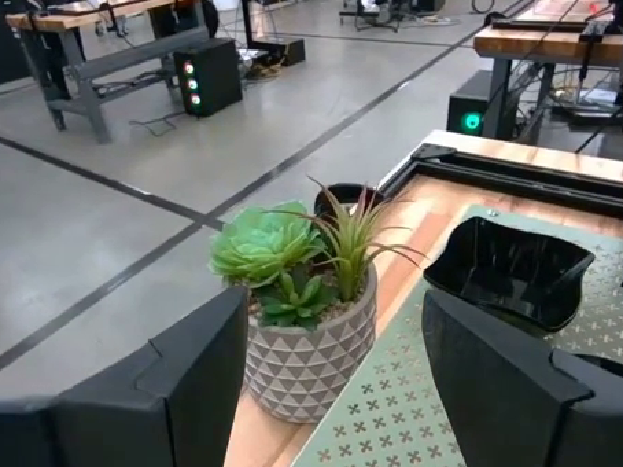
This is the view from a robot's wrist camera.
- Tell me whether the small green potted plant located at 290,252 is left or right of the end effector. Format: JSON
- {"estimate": "left"}
